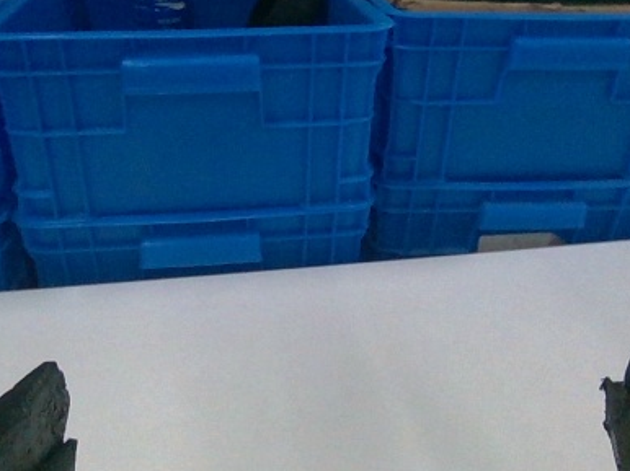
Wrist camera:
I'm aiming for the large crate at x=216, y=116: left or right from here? left
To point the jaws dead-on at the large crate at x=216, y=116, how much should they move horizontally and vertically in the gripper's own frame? left: 6.1 cm, down: 11.3 cm
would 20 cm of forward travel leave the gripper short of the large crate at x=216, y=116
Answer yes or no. yes
